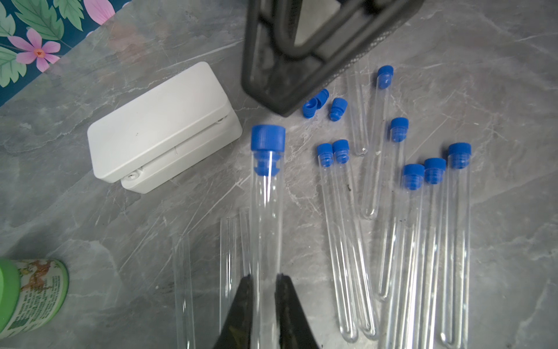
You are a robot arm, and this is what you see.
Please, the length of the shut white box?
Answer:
14.0cm
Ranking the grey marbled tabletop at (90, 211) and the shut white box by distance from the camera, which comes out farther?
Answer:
the grey marbled tabletop
